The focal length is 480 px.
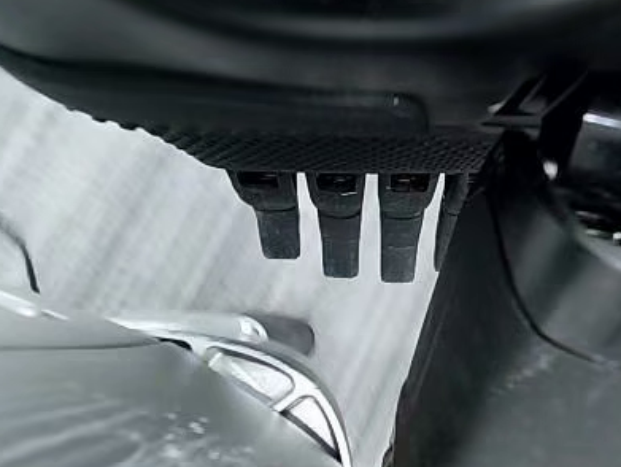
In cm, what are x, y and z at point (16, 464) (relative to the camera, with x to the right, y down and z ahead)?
(-3.9, 3.1, 6.9)

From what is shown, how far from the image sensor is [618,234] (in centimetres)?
5.5

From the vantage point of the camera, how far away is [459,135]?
0.218 feet

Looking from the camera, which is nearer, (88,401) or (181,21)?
(181,21)

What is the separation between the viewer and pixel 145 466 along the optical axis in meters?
0.081

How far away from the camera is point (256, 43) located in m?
0.052

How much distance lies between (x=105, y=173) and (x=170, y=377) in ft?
1.563

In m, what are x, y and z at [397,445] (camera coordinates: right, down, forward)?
(0.015, 0.036, 0.078)

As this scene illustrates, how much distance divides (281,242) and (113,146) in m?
0.414

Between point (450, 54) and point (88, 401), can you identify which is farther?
point (88, 401)

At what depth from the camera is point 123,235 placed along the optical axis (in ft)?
1.758

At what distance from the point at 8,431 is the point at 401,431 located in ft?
0.188

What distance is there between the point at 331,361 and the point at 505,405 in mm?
515

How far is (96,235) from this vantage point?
20.97 inches

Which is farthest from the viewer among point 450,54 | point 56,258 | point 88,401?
point 56,258

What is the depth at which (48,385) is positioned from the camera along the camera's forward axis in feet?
0.285

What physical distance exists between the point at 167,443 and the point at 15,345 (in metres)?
0.034

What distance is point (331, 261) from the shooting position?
0.194 metres

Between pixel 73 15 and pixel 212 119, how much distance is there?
18mm

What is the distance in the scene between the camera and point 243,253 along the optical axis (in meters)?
0.550

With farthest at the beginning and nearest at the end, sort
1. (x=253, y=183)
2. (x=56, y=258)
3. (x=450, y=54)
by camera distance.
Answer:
(x=56, y=258), (x=253, y=183), (x=450, y=54)

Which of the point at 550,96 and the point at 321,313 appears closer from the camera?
the point at 550,96

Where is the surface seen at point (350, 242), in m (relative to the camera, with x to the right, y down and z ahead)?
(0.015, 0.004, 0.180)
